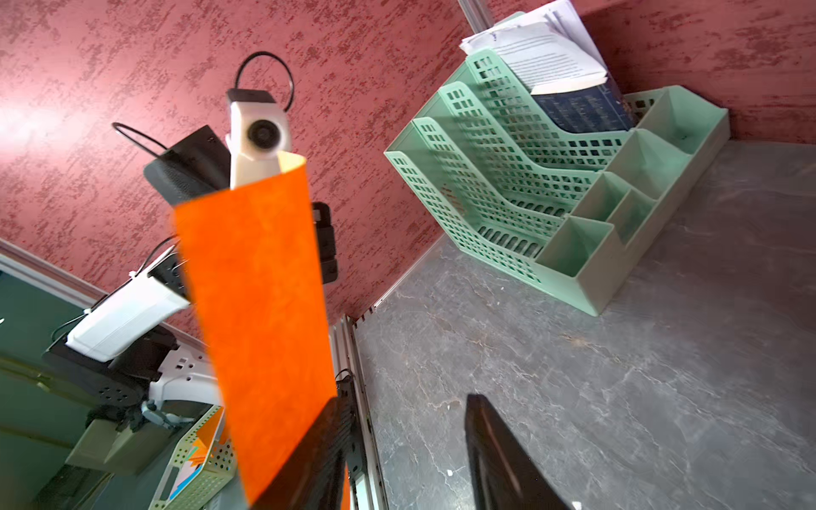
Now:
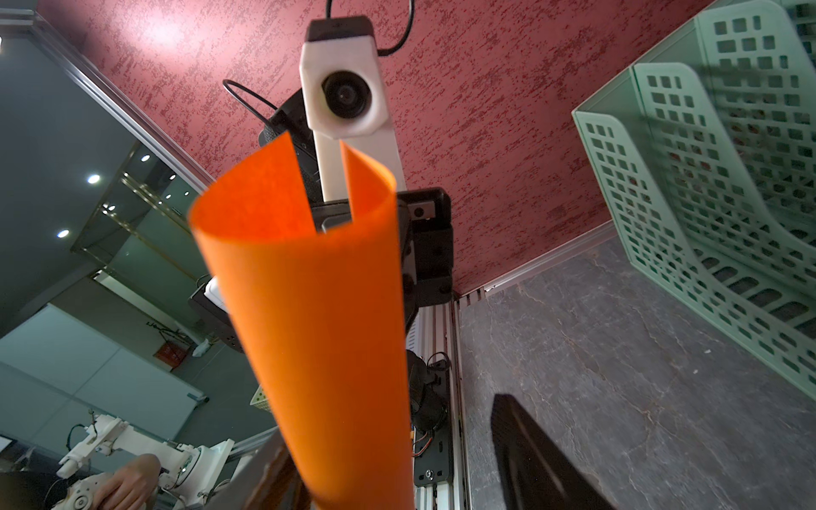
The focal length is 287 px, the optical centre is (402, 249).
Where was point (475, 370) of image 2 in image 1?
[374, 371]
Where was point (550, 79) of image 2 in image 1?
[376, 134]
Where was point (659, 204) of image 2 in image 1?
[444, 201]
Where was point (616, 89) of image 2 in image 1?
[407, 135]
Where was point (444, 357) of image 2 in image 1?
[348, 373]
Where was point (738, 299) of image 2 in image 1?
[496, 246]
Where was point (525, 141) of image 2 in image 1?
[372, 179]
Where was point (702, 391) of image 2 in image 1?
[502, 313]
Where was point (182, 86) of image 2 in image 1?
[8, 176]
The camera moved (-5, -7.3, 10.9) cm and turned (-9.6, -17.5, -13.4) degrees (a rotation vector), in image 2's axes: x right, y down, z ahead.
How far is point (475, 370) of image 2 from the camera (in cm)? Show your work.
Same point in image 1: (374, 371)
Lens distortion: small, but non-square pixels can throw off triangulation
Depth by eye ≈ 54.3 cm
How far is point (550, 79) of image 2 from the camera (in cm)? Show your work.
Same point in image 1: (376, 134)
Lens distortion: small, but non-square pixels can throw off triangulation
Depth by eye ≈ 50.2 cm
